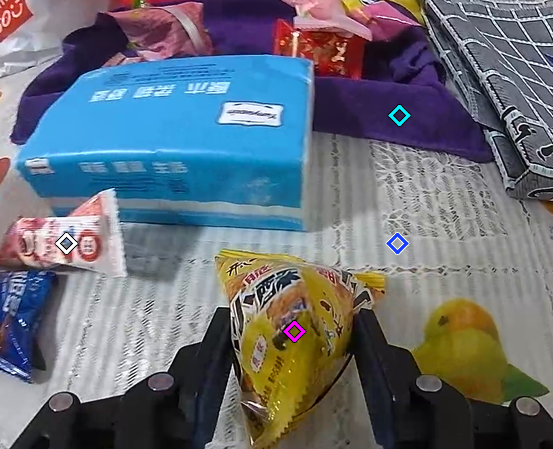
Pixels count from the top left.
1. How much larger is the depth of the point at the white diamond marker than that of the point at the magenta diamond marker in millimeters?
55 mm
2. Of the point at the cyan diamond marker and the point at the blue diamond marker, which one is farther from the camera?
the point at the cyan diamond marker
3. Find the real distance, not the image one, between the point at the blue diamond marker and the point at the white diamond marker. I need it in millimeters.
164 mm
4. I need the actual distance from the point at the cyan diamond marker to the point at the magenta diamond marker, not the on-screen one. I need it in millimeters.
164 mm
